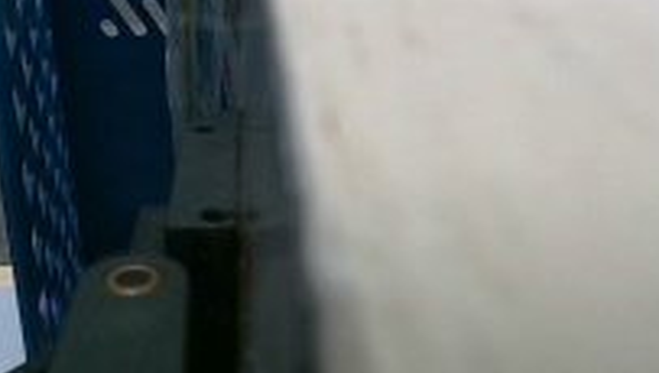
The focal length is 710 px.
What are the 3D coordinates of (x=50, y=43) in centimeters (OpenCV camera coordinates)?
(-9.5, -4.8, 22.6)

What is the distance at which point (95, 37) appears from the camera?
0.255 m

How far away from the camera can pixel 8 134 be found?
0.490 feet

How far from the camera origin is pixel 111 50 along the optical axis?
261 mm

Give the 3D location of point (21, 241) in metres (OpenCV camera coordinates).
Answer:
(-0.073, 0.013, 0.161)

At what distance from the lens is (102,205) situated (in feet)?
1.023

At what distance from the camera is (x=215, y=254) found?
9.3 cm

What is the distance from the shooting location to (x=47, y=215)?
203 mm

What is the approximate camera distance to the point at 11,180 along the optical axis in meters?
0.152

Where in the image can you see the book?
[563, 131]

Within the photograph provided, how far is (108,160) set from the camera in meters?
0.296
